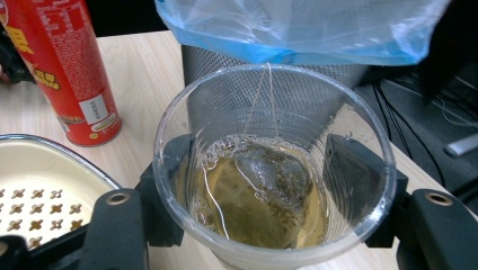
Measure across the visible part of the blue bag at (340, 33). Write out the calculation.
Real span ≈ 19.3 cm
Edge pixels: (173, 33), (432, 33)
Span in pixels = 432 − 173 = 259 px
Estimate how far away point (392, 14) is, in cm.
15.6
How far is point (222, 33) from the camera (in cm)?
16.4
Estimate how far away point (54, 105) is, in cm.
26.1
